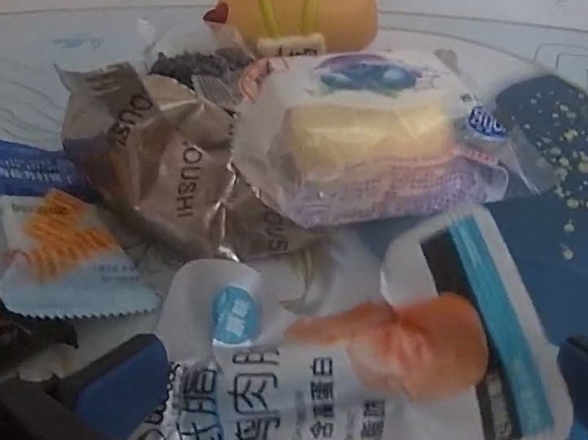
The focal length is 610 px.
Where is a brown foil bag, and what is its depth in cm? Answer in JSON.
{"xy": [166, 165], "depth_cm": 17.4}
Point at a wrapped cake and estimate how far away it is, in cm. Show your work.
Position in the image: (371, 141)
Edges: (232, 147), (504, 128)
Size in pixels = √((504 − 232)² + (147 − 128)²) = 273 px
Physical size ≈ 8.5 cm
Depth = focal length × physical size ÷ size in pixels = 610 × 8.5 ÷ 273 = 19.0 cm
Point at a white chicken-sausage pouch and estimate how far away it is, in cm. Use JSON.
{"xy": [314, 378], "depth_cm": 14.3}
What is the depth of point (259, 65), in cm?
20.5
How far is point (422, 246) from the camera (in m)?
0.159
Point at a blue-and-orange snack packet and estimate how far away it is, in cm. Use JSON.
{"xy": [60, 247], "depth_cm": 16.2}
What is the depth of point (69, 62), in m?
0.284
